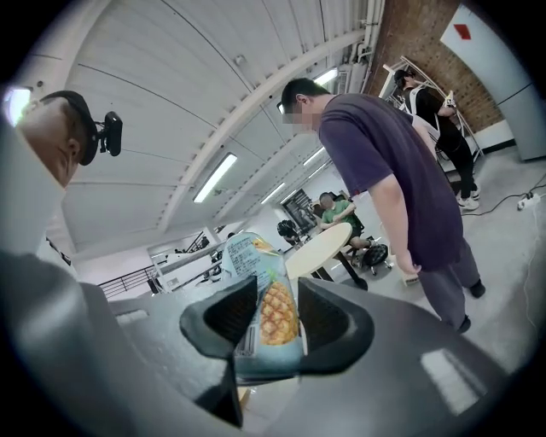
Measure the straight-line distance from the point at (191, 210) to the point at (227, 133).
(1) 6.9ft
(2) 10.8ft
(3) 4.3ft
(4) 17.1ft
(1) 6.9ft
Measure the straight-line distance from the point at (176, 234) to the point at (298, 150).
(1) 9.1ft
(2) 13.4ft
(2) 13.4ft
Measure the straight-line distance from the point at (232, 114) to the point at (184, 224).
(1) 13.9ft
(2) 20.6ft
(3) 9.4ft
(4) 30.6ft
(3) 9.4ft
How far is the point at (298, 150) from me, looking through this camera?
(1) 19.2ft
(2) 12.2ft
(2) 12.2ft
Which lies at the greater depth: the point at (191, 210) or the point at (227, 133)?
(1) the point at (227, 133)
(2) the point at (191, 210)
(2) the point at (191, 210)
